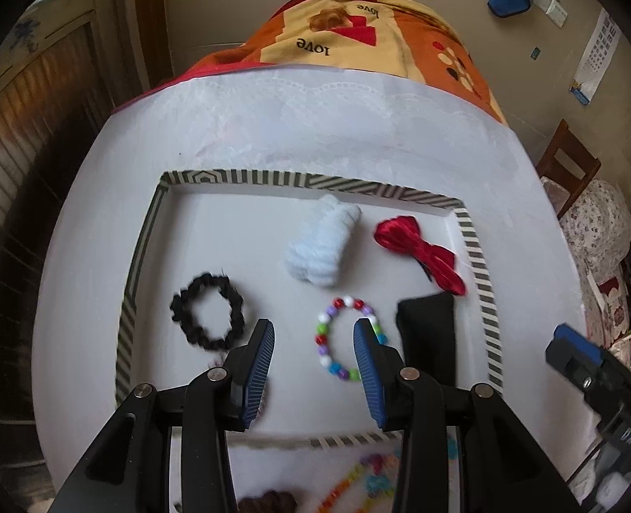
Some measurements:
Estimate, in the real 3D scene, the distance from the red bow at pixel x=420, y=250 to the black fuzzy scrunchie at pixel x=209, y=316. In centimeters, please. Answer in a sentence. My estimate is 20.2 cm.
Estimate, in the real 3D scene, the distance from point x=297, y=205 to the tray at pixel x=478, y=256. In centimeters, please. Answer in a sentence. My estimate is 20.0 cm.
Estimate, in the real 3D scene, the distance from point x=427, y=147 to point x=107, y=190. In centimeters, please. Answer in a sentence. My estimate is 42.3 cm.
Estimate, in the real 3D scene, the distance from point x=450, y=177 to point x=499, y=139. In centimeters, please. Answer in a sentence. My estimate is 19.0 cm.
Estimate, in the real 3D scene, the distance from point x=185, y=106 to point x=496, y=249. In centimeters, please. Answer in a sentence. My estimate is 45.8 cm.
